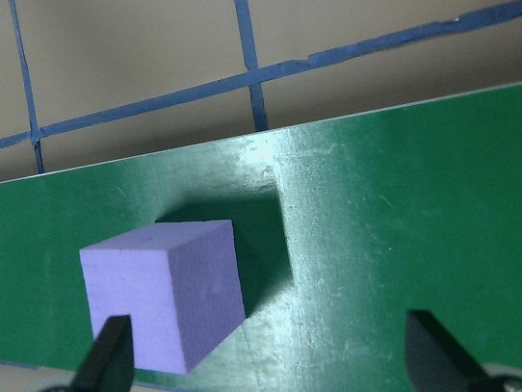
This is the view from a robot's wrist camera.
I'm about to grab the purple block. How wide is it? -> about 82 mm
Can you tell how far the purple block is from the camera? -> about 208 mm
